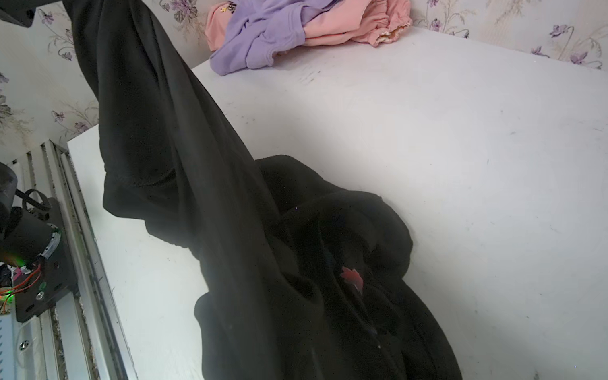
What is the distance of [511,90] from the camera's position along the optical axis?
0.429m

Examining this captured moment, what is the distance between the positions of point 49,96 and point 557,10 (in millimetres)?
938

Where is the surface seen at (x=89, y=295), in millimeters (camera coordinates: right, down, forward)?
(-273, 125, 328)

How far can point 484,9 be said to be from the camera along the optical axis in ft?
1.685

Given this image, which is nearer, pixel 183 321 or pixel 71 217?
pixel 183 321

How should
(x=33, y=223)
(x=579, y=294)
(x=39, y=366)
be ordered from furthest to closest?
(x=33, y=223)
(x=39, y=366)
(x=579, y=294)

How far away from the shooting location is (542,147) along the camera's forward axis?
36.0 cm

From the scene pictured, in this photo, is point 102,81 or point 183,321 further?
point 183,321

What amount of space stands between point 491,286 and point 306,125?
1.017 feet

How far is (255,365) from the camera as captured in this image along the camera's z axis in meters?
0.098

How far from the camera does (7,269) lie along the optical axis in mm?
346

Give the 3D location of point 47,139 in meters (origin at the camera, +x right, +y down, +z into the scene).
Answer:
(-0.570, -0.104, 0.558)

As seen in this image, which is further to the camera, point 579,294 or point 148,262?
point 148,262

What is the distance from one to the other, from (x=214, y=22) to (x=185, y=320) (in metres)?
0.651

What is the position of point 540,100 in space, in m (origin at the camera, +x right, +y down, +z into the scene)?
(0.334, -0.121, 0.408)

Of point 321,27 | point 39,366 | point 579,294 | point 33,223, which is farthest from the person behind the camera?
point 321,27

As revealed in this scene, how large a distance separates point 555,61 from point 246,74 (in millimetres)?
541

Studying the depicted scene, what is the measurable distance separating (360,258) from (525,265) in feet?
0.555

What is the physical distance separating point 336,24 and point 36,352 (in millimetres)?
644

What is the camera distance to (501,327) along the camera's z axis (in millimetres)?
255

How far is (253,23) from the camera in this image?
1.898ft

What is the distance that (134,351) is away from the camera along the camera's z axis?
0.285m

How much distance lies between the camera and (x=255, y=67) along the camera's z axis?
1.878 ft
